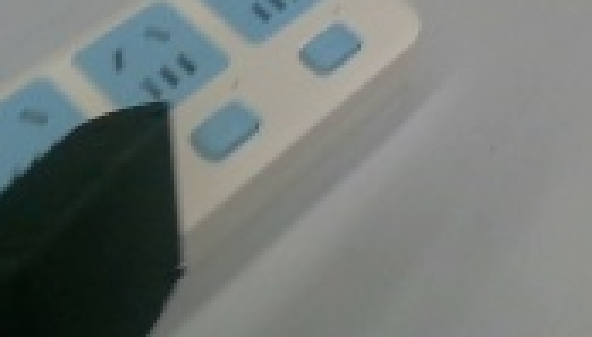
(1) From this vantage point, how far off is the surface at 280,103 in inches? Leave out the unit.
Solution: 8.6
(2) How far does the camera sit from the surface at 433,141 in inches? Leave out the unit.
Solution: 9.7
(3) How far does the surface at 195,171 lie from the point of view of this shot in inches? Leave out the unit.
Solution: 8.3
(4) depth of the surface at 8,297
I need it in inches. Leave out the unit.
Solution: 2.7
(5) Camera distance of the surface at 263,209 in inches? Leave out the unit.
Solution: 9.2
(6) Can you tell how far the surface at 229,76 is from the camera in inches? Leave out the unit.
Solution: 8.8
